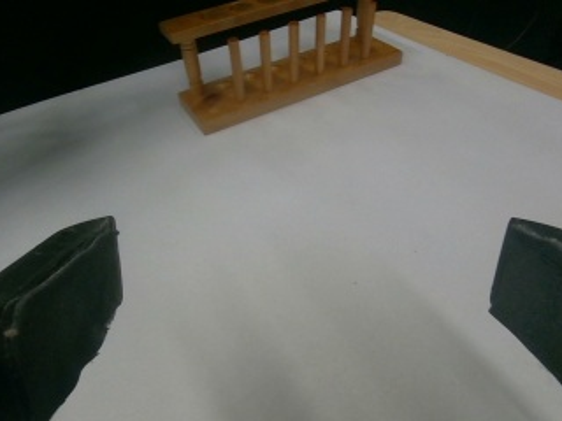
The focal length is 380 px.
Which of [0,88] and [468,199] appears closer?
[468,199]

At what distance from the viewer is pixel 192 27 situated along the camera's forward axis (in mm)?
325

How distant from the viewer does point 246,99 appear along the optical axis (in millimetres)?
370

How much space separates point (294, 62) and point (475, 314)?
27.1cm

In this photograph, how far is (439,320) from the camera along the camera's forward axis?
0.216 metres

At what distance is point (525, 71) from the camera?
446 mm

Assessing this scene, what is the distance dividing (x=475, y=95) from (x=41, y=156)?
1.374 feet

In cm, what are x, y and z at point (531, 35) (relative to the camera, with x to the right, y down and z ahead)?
(85.2, -59.6, 132.4)

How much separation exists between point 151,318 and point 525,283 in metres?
0.199

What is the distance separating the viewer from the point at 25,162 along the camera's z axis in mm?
341

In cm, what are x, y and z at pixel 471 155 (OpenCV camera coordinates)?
(15.4, -4.5, 31.5)

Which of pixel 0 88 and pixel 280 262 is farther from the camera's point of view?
pixel 0 88

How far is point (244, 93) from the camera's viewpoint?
14.45 inches

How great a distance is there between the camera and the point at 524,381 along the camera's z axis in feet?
0.628

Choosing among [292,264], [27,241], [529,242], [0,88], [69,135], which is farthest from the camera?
[0,88]

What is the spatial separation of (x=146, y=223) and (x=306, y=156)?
0.461 feet

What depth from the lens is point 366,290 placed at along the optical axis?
23.2 cm

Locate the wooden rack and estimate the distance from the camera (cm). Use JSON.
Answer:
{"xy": [290, 60], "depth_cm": 36.8}
